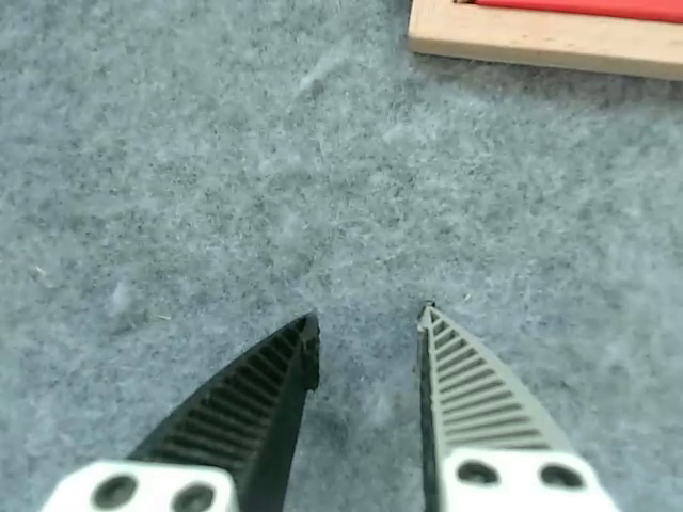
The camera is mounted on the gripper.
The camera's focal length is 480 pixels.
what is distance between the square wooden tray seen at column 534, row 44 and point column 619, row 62 Around 0.020m
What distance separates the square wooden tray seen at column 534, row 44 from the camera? Around 0.114m
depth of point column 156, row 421 Around 0.133m
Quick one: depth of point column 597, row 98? Around 0.118m
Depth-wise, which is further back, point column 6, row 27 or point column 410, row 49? Point column 6, row 27
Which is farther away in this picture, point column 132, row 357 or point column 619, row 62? Point column 132, row 357
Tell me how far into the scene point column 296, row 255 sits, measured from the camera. Around 0.128m
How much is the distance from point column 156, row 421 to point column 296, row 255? Around 0.060m
